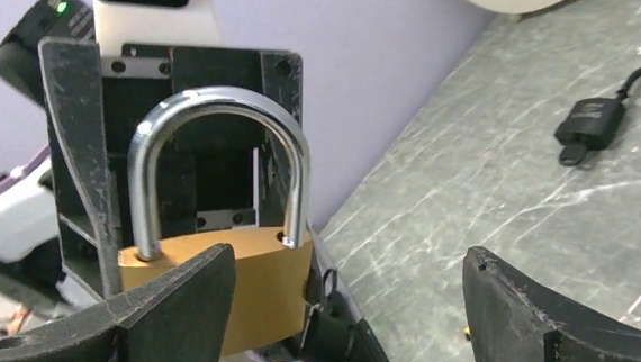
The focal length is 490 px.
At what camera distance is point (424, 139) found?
74.0 cm

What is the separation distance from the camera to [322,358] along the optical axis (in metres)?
0.551

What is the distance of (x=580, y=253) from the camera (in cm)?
41.2

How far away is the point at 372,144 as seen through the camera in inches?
32.70

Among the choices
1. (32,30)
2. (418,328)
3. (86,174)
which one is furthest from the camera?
(418,328)

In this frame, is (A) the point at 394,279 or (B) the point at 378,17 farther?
(B) the point at 378,17

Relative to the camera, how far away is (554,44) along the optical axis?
617 millimetres

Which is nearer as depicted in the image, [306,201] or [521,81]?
[306,201]

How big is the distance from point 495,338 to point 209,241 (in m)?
0.109

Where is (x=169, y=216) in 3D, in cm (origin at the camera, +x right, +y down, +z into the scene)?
(-7.4, 1.8, 24.9)

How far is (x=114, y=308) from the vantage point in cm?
9.7

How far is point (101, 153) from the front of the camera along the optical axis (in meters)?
0.204

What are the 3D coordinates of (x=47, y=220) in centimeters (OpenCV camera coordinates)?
(-22.7, 3.4, 42.9)

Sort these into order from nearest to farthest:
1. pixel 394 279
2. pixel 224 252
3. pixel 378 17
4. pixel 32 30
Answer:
1. pixel 224 252
2. pixel 32 30
3. pixel 394 279
4. pixel 378 17

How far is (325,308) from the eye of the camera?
65.4 centimetres

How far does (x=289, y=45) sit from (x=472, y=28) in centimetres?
31.2

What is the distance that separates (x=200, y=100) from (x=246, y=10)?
2.025 feet

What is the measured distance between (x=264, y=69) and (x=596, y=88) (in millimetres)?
431

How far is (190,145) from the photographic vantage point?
0.804ft

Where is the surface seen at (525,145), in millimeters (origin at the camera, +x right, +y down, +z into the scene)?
(240, -41, 550)

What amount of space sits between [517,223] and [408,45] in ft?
1.321

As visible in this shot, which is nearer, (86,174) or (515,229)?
(86,174)

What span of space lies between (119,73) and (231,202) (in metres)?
0.082
